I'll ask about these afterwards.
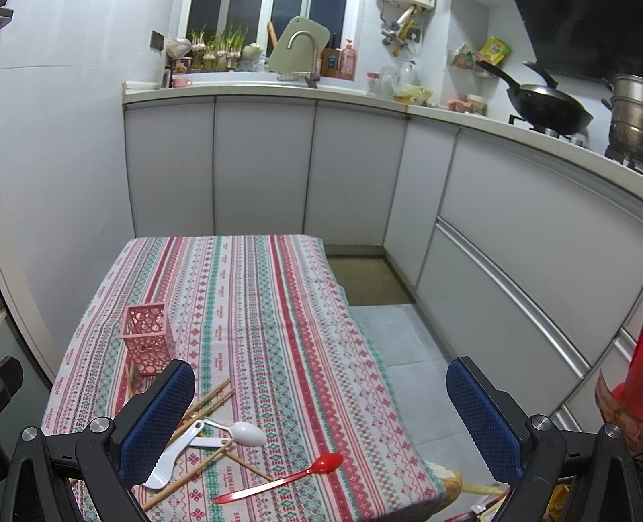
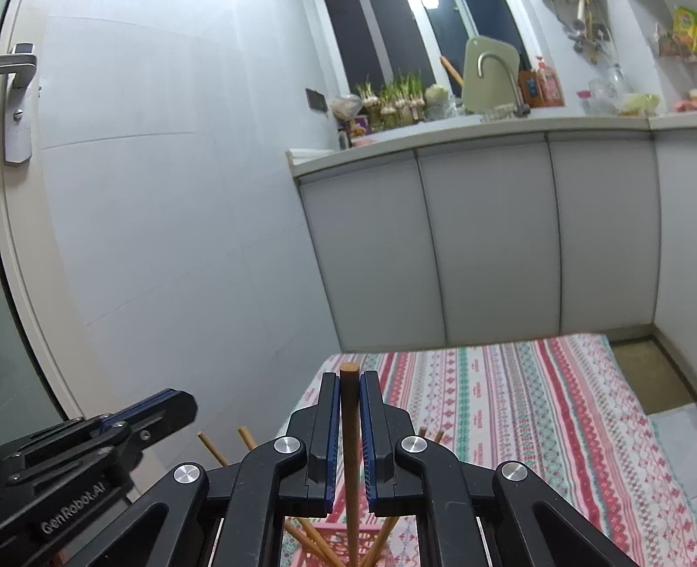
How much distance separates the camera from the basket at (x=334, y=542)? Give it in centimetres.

about 22.3 centimeters

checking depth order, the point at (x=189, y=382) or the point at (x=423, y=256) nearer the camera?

the point at (x=189, y=382)

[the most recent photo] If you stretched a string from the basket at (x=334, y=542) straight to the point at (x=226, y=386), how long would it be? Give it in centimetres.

about 48.5 centimeters

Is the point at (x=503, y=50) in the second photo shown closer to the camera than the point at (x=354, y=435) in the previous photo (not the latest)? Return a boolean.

false

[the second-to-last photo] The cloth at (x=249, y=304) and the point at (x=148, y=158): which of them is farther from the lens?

the point at (x=148, y=158)

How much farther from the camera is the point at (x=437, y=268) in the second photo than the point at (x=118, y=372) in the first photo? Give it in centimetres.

55.4 centimeters

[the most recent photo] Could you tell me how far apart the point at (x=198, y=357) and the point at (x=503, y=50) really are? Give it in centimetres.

about 146.9 centimeters

